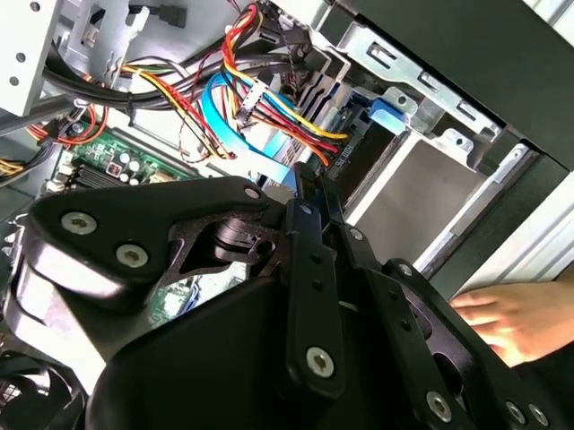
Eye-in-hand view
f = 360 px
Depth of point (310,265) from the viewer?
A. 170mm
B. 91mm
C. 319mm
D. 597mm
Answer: B
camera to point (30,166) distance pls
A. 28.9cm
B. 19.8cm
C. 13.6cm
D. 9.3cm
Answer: A
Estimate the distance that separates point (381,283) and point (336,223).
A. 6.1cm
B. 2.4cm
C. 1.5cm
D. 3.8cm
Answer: D
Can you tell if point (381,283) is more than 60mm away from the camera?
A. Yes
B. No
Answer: A
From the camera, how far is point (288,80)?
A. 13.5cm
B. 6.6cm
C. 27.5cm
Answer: C
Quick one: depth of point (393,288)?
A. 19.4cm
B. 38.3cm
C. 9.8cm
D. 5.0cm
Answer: C
